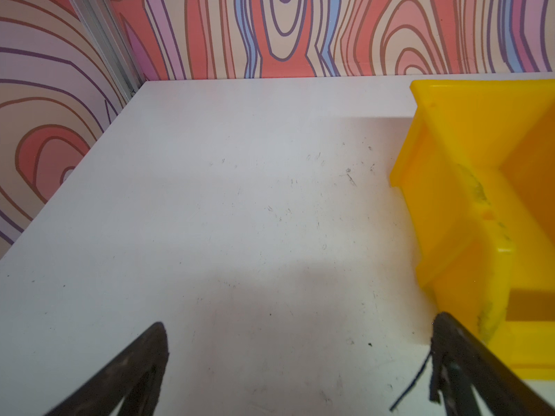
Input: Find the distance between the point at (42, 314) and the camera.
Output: 6.9 inches
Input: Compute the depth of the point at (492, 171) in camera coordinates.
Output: 8.8 inches
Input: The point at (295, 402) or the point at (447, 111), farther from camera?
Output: the point at (447, 111)
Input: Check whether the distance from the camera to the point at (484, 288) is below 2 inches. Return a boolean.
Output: false
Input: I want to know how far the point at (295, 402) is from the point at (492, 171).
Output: 10.1 inches
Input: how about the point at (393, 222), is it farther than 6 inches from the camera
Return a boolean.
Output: true
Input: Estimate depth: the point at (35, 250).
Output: 8.2 inches
